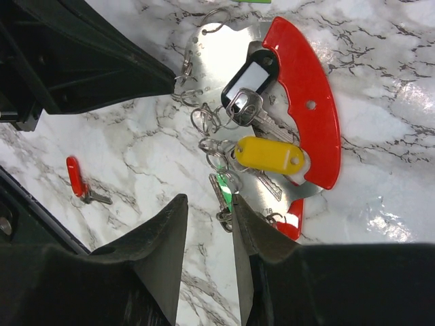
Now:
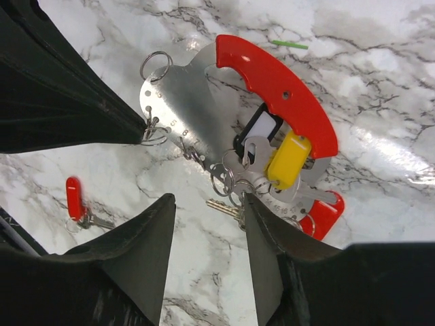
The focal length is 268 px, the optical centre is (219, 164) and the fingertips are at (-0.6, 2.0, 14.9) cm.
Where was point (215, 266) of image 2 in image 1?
[200, 237]
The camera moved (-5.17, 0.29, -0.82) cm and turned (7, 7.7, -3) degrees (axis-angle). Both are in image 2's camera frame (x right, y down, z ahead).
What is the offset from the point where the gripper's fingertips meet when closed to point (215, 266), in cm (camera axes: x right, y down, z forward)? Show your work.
Match in image 1: (200, 237)
Lens distortion: small
With the camera's turn undone = (200, 237) rotated by (-7, -7.7, 3) degrees = (157, 273)
Parallax in x = 157 − 215 = -58 px
Pixels from centre = 157 − 219 = -62 px
Depth = (focal length × move right − pixels from centre × move ahead) ÷ parallax = (268 × (-5.17) − (-62) × (-0.82)) ÷ (-58) = (-1385.56 − 50.84) ÷ (-58) = -1436.4 ÷ (-58) = 24.8 cm
Right of the camera = (x − centre x) × depth ÷ focal length = (215 − 219) × 24.8 ÷ 268 = -0.4 cm
Down from the camera = (y − centre y) × depth ÷ focal length = (266 − 164) × 24.8 ÷ 268 = 9.4 cm
Offset = (right, down, depth) − fingertips = (-0.4, 9.4, 24.8) − (-0.6, 2.0, 14.9) = (0.2, 7.4, 9.9) cm
Would the fingertips close on that exact spot? no
